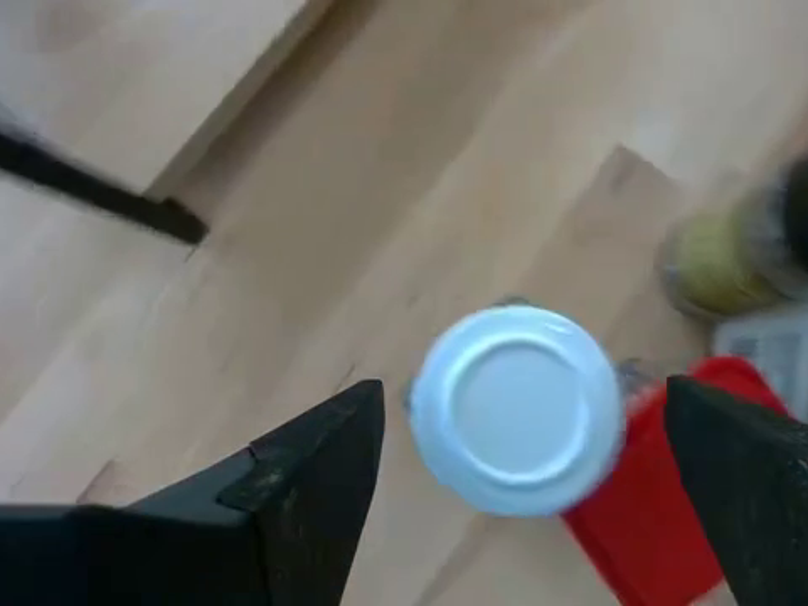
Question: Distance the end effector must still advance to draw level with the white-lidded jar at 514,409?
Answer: About 0.7cm, forward only.

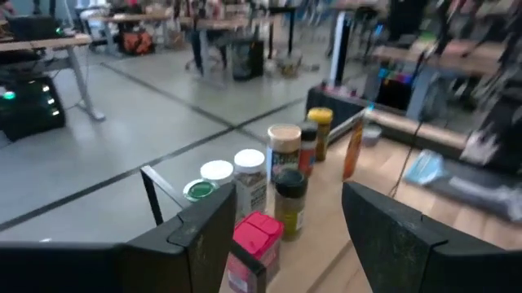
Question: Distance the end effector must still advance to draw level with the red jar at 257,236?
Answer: About 15.4cm, forward only.

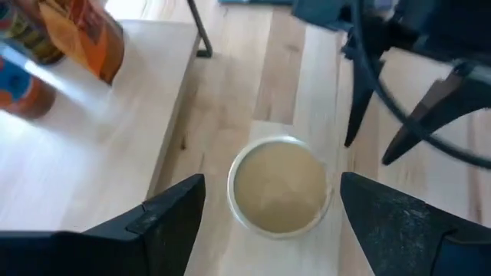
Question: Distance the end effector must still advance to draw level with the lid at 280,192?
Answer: About 2.8cm, forward only.

